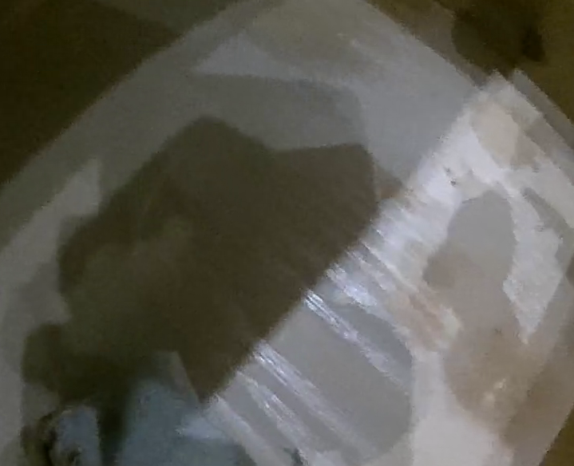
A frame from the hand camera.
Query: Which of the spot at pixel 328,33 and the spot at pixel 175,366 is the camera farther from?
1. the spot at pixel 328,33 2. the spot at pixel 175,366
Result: 1. the spot at pixel 328,33
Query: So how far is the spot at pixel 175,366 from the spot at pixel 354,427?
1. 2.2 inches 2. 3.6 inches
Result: 1. 2.2 inches
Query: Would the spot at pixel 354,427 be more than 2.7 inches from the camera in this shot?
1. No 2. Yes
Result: 2. Yes
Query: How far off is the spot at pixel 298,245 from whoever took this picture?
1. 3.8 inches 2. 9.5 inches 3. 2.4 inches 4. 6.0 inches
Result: 4. 6.0 inches
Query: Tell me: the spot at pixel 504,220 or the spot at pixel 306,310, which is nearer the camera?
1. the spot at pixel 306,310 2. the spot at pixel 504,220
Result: 1. the spot at pixel 306,310
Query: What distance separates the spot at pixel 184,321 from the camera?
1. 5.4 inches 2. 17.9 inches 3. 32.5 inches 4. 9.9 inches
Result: 1. 5.4 inches
